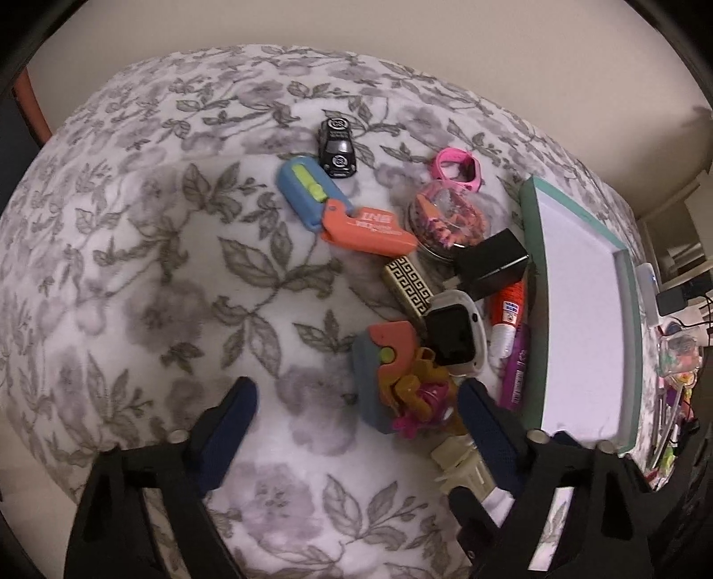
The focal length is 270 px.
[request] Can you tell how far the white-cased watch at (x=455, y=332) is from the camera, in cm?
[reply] ~16 cm.
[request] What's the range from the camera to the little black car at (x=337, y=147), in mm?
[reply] ~209 mm.
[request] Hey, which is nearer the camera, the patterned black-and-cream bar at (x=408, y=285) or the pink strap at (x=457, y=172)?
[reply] The patterned black-and-cream bar.
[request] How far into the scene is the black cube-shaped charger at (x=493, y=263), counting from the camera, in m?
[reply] ~0.17 m.
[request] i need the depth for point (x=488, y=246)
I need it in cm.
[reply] ~18 cm.
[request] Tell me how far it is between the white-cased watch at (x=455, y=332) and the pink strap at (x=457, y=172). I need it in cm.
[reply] ~19 cm.
